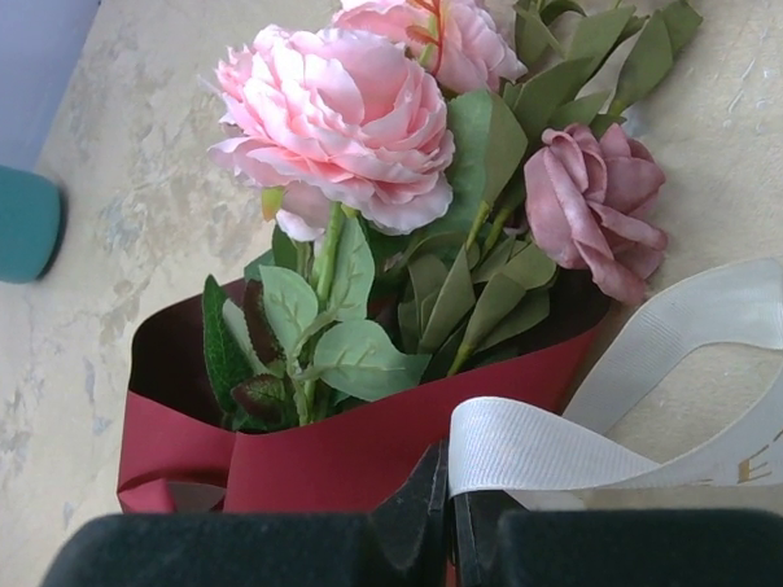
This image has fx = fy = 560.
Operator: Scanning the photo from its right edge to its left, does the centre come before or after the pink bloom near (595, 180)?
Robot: after
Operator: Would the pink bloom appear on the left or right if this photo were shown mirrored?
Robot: left
